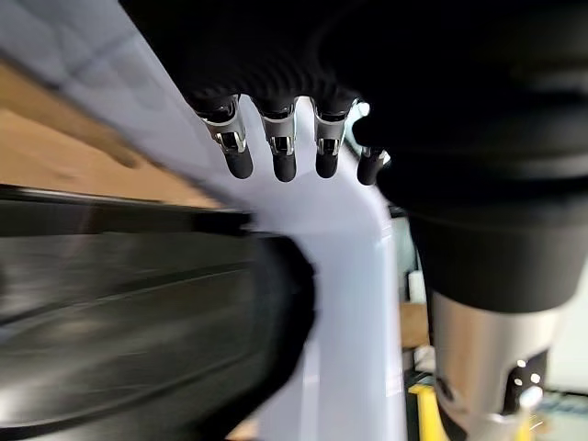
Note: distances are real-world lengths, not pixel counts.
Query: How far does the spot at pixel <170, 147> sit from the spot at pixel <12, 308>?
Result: 128 mm
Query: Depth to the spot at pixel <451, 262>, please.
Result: 64 mm
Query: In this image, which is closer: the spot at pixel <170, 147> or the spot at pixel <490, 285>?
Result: The spot at pixel <490, 285>
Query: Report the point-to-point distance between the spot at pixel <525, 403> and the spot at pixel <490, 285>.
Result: 37 mm
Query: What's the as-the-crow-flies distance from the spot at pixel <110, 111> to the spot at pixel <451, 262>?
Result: 200 mm
